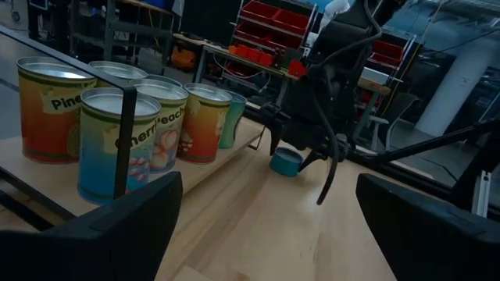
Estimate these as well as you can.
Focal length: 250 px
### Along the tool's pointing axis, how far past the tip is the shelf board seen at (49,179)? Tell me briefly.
It's 5.1 inches.

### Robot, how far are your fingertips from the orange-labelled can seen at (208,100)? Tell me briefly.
9.7 inches.

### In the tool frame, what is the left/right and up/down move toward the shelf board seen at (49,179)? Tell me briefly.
Move 8.5 inches left and 2.6 inches down.

